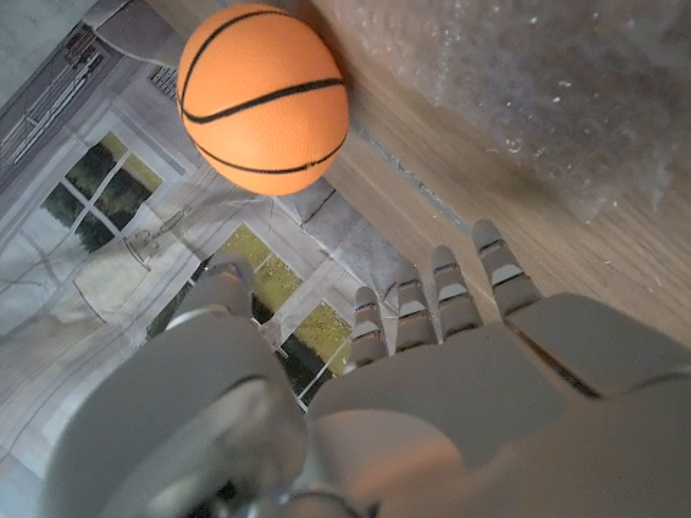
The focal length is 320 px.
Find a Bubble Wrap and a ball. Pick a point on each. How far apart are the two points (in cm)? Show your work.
Bubble Wrap: at (602, 84), depth ≈ 11.0 cm
Ball: at (259, 87), depth ≈ 18.7 cm
Offset across the image ≈ 14.9 cm
Depth offset = 18.7 − 11.0 = 7.7 cm
Straight-line distance = √(offset across the image² + depth offset²) = √(14.9² + 7.7²) = 16.8 cm
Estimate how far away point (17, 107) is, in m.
0.638
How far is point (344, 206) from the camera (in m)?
0.573
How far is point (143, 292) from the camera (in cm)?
54.4
